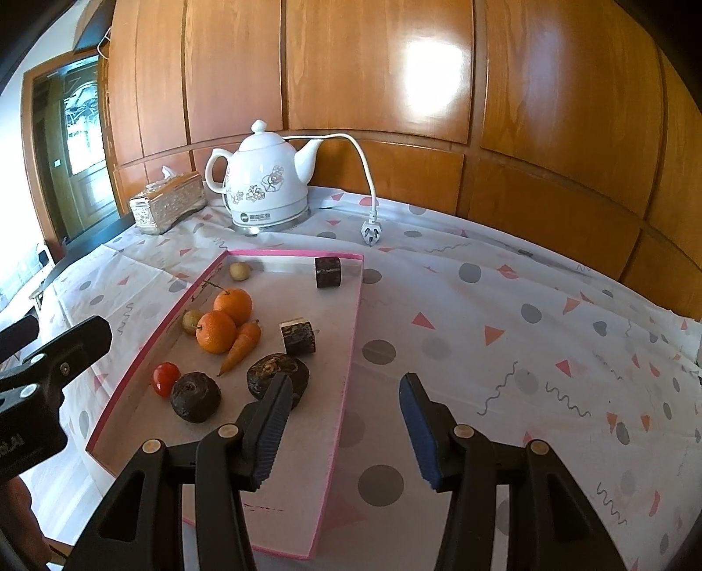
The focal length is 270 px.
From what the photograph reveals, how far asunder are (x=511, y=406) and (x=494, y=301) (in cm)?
14.7

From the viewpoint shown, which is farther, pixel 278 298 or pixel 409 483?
pixel 278 298

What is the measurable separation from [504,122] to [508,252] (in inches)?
8.74

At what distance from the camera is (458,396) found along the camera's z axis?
20.4 centimetres

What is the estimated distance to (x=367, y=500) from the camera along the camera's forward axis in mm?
142

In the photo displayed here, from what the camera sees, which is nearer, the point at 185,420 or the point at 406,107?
the point at 185,420

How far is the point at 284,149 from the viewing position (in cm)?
38.6

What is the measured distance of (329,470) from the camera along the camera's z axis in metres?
0.146

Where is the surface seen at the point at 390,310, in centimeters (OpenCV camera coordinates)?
(4.8, 0.4, 28.2)

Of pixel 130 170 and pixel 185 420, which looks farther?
pixel 130 170

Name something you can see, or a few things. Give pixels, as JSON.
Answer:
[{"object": "pink-rimmed tray", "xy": [351, 325]}]

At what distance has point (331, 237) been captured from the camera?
407 millimetres

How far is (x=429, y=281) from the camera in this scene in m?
0.317

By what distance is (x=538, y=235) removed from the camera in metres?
0.383

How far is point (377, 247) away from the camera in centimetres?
38.1

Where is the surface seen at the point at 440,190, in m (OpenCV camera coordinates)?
(0.173, -0.209, 0.432)

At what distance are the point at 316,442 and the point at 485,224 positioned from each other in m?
0.447

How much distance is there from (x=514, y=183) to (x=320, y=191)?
369 millimetres
